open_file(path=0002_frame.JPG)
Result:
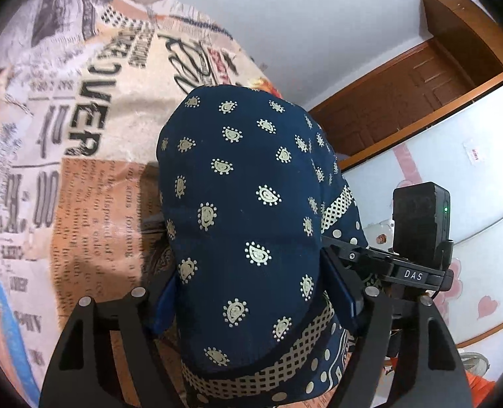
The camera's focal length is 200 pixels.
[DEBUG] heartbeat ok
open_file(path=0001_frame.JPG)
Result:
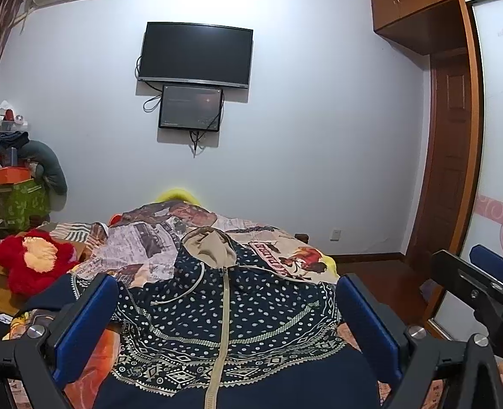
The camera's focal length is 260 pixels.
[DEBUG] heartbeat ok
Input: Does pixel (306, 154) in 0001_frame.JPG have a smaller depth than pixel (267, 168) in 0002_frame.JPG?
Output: No
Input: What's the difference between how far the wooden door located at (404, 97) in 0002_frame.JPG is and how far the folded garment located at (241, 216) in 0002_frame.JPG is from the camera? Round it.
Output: 1.22 metres
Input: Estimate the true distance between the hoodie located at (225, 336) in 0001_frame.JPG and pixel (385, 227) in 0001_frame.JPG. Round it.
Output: 2.20 metres
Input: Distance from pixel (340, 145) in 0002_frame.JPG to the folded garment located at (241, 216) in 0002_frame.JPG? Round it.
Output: 2.02 metres
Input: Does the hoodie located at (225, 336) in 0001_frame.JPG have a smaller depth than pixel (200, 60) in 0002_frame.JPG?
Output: No
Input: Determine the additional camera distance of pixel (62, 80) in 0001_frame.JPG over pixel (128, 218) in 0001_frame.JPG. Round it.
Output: 0.43 metres
